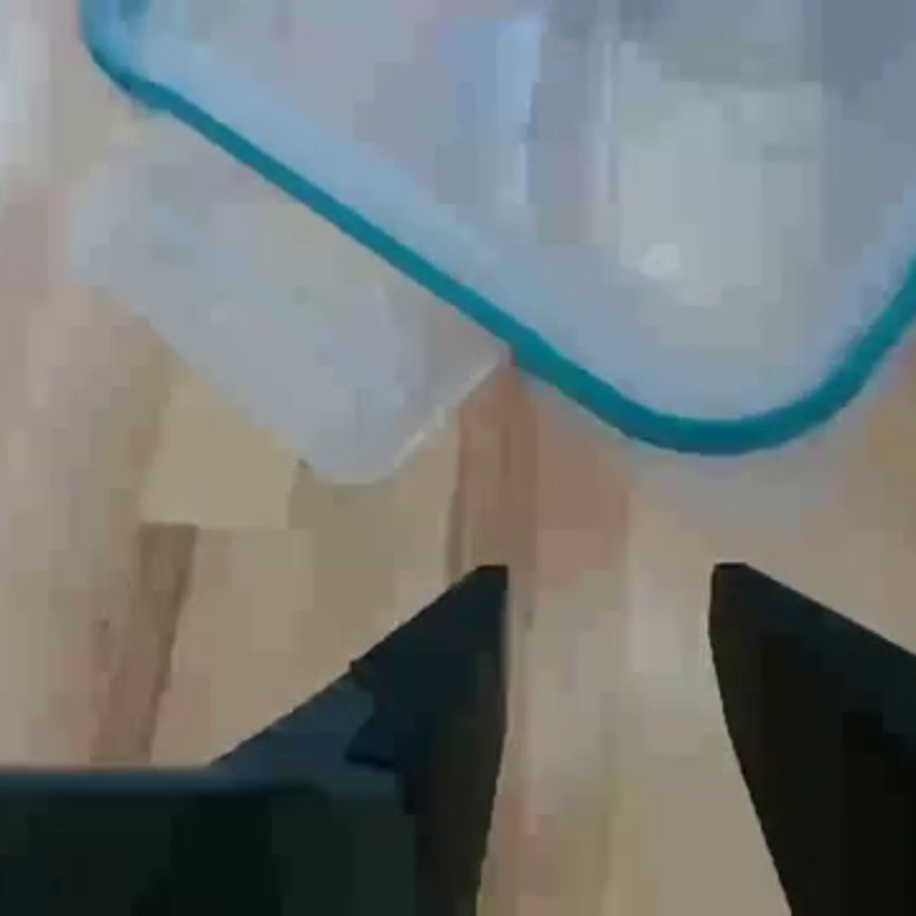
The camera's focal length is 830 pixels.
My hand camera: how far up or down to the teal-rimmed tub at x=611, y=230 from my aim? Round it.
Up by 4 cm
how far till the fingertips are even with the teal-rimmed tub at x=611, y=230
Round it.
17 cm
